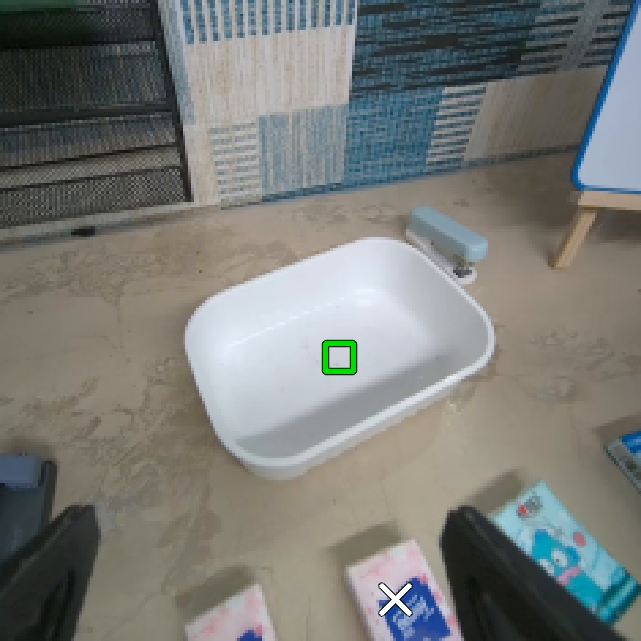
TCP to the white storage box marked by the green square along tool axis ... 24.0 centimeters.
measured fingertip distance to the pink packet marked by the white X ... 18.2 centimeters.
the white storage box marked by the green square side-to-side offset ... Right 6.4 centimeters.
